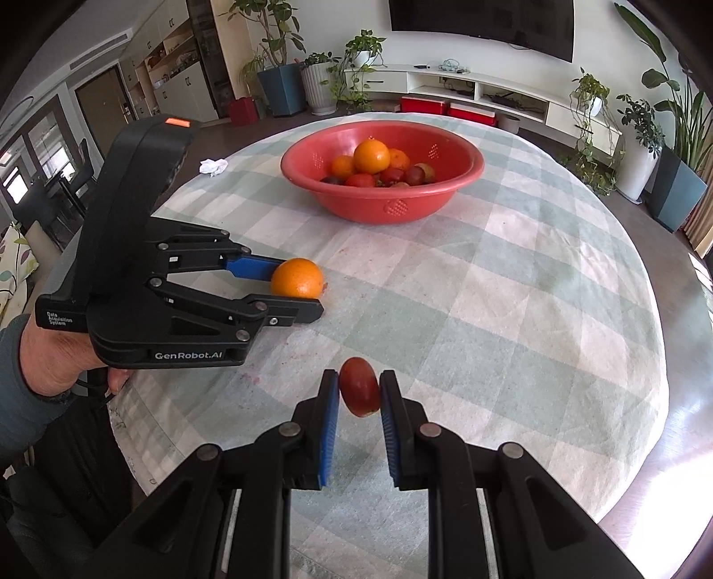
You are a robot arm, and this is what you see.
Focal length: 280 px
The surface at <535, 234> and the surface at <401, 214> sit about 14 centimetres from each other.
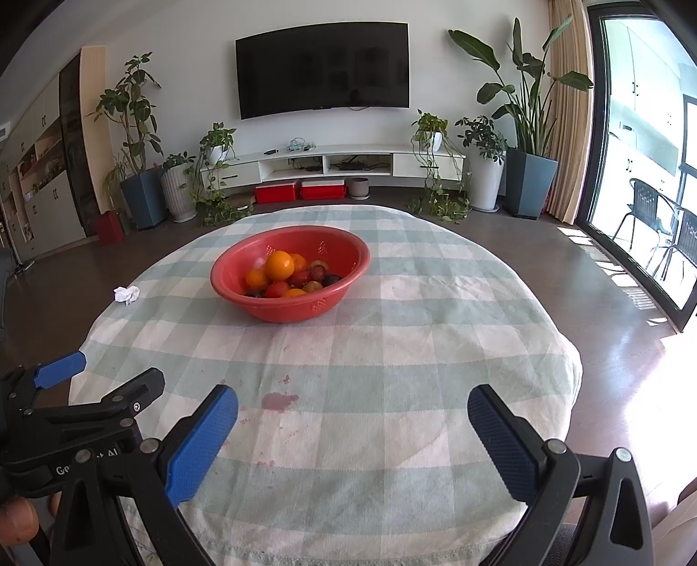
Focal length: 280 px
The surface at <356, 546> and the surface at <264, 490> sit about 8 centimetres from each other.
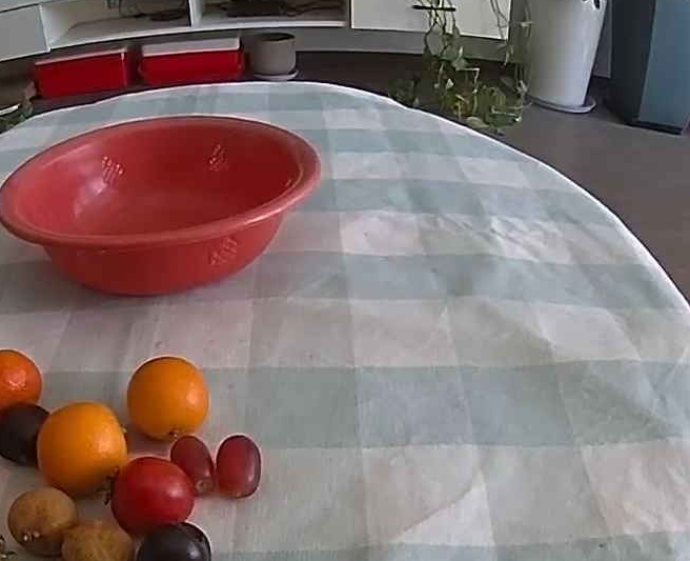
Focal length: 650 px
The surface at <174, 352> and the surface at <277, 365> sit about 6 centimetres from each other.
